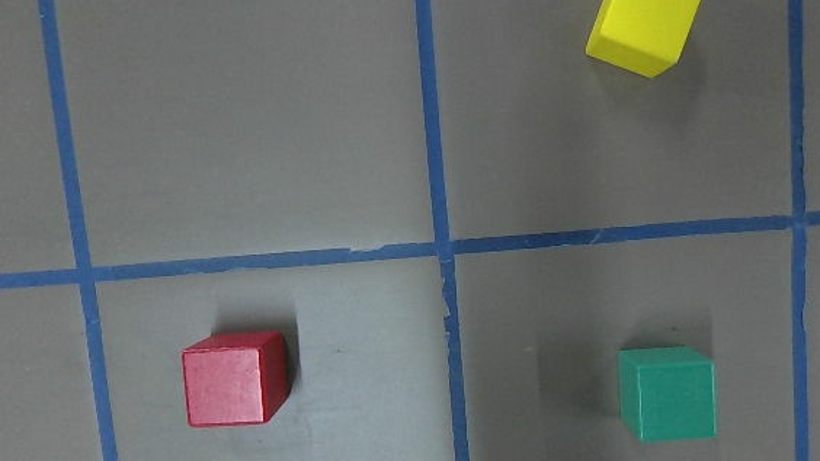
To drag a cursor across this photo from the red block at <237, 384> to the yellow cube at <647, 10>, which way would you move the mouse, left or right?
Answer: right
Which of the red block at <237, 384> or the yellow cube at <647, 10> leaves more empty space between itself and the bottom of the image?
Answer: the yellow cube
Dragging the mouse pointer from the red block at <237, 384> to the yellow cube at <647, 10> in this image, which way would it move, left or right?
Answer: right
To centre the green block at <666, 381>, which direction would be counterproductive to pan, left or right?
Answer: left
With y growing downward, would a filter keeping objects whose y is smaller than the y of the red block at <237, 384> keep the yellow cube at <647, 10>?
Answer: yes
